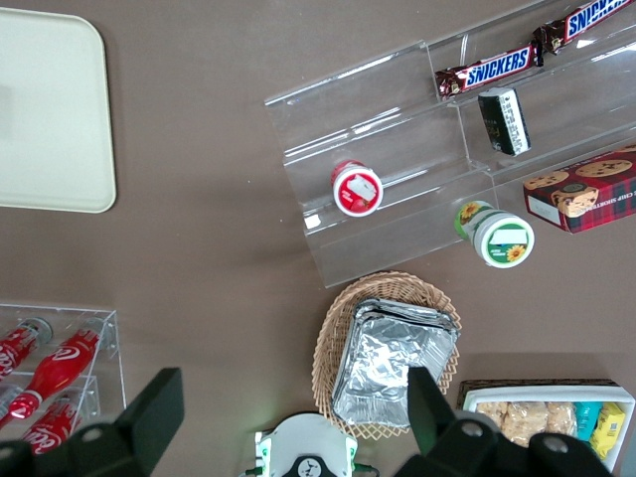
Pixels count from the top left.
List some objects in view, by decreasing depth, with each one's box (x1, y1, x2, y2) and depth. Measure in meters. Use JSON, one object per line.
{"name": "round wicker basket", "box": [312, 271, 461, 440], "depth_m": 0.619}
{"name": "clear plastic tray", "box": [265, 0, 636, 286], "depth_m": 0.575}
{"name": "silver foil package", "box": [332, 298, 459, 427], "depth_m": 0.568}
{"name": "chocolate bar", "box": [435, 42, 543, 99], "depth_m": 0.475}
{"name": "small black box", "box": [478, 87, 531, 156], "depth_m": 0.423}
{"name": "white plastic jar", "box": [331, 160, 384, 217], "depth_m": 0.415}
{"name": "white plastic jar", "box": [455, 201, 535, 268], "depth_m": 0.377}

